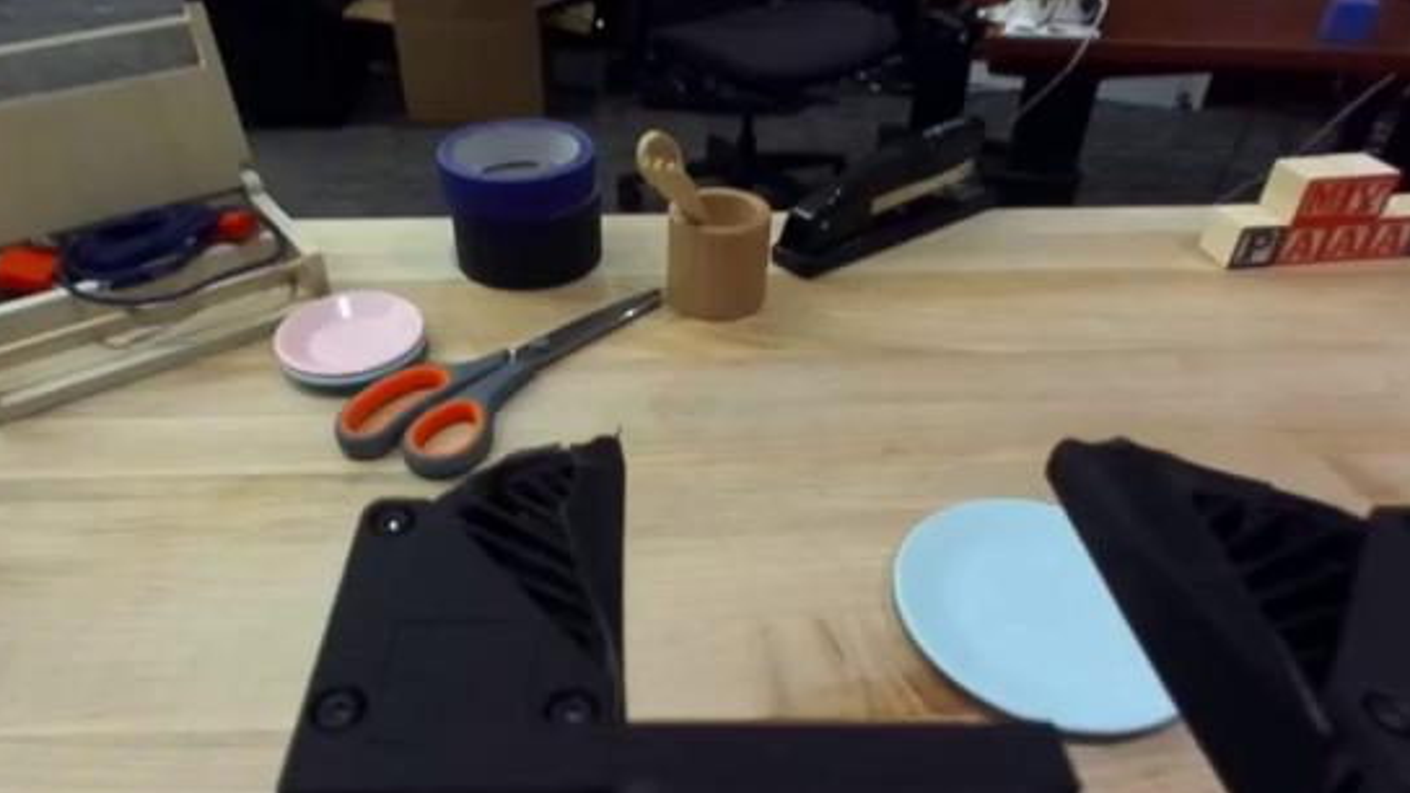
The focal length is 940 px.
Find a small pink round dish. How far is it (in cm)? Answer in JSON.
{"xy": [353, 330], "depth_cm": 53.0}
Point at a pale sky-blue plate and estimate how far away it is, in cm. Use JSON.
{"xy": [1009, 615], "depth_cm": 37.0}
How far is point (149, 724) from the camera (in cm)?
33.8
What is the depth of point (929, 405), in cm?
48.3
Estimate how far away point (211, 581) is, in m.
0.392
